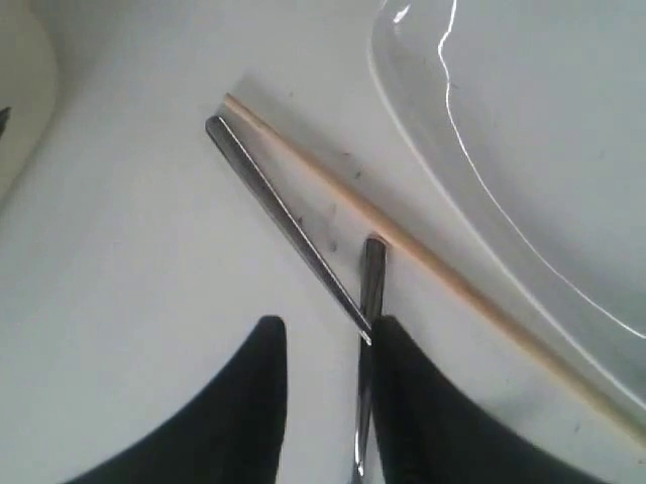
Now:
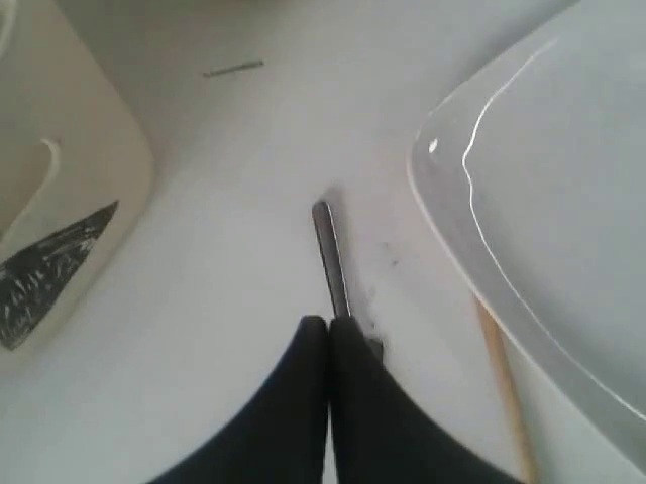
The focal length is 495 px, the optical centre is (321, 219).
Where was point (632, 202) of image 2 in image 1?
[630, 94]
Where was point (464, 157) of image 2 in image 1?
[441, 45]
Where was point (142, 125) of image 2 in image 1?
[43, 17]
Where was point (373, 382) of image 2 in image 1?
on the gripper
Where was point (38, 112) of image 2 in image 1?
out of view
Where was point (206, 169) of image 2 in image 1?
[127, 71]
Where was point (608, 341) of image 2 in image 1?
[598, 253]
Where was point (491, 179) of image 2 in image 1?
[470, 73]
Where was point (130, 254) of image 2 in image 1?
[41, 177]
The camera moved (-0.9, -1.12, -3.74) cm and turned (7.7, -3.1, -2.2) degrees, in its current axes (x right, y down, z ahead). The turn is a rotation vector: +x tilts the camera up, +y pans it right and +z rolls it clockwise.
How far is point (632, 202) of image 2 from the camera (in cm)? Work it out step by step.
Match in image 1: (630, 94)
Lens distortion: small
Corrected for the turn = (630, 94) rotated by (-7.7, 3.1, 2.2) degrees = (664, 172)
Shift in x = 664 - 632 = 32 px
Pixels from centre = 664 - 321 = 343 px
Depth = (focal length * move right - pixels from centre * move ahead) / shift = (495 * (-0.9) - 343 * (-3.74)) / 32 = (-445.5 - (-1282.82)) / 32 = 837.32 / 32 = 26.2 cm
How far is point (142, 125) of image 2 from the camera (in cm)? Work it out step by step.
Match in image 1: (43, 17)
Lens distortion: small
Corrected for the turn = (43, 17) rotated by (-7.7, 3.1, 2.2) degrees = (95, 86)
Shift in x = 95 - 142 = -47 px
Pixels from centre = 95 - 321 = -226 px
Depth = (focal length * move right - pixels from centre * move ahead) / shift = (495 * (-0.9) - (-226) * (-3.74)) / (-47) = (-445.5 - 845.24) / (-47) = -1290.74 / (-47) = 27.5 cm
